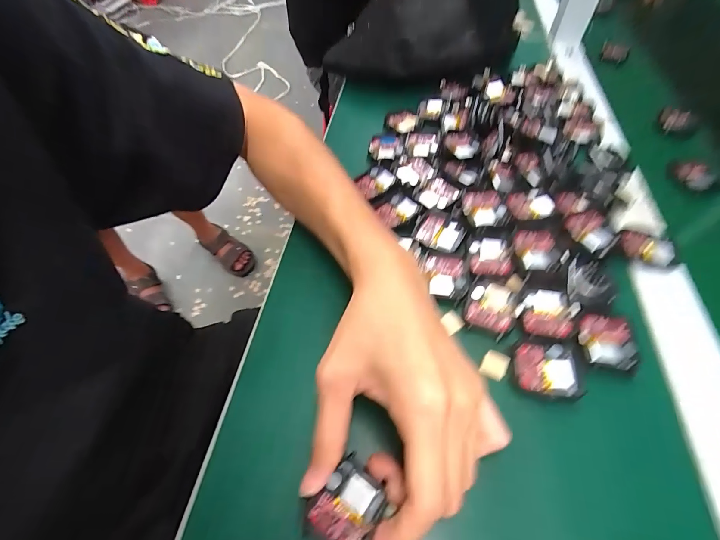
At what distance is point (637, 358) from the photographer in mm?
237

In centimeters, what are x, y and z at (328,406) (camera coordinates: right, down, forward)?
(-1.8, 7.8, 19.8)

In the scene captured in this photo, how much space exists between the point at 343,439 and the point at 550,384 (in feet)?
0.466

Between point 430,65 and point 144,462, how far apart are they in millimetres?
552

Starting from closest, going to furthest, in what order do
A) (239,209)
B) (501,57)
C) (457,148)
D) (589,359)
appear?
(589,359) < (457,148) < (501,57) < (239,209)

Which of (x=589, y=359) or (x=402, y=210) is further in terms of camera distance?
(x=402, y=210)

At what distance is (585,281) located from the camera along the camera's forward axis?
0.272 m

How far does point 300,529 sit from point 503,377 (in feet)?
0.522

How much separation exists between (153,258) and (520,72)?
49.71 inches

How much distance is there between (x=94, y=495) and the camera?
1.044 ft

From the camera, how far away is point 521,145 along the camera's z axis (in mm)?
360

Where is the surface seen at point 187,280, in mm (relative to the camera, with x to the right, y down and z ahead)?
(-601, 38, 1200)

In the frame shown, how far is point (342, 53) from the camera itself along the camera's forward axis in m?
0.467

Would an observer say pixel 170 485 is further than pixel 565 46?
No

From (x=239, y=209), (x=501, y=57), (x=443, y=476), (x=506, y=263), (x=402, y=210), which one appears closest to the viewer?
(x=443, y=476)

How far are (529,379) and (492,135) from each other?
0.820 feet

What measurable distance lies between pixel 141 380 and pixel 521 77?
1.875 feet

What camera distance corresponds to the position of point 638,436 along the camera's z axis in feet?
0.715

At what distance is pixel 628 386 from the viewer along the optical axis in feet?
0.754

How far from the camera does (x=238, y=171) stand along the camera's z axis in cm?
158.7

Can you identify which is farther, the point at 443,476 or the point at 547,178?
the point at 547,178

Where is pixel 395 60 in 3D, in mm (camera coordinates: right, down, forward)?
(44, -262, 431)

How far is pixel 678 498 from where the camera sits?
0.200m
